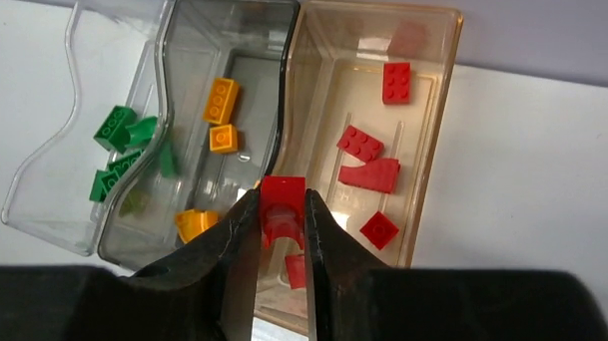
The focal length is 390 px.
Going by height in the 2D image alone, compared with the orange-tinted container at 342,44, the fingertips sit lower.
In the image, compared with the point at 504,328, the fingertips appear higher.
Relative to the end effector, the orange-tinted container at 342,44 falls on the right.
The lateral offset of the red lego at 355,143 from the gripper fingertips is 4 centimetres to the right.
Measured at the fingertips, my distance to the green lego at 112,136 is 19 centimetres.
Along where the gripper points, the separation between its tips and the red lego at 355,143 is 7 centimetres.
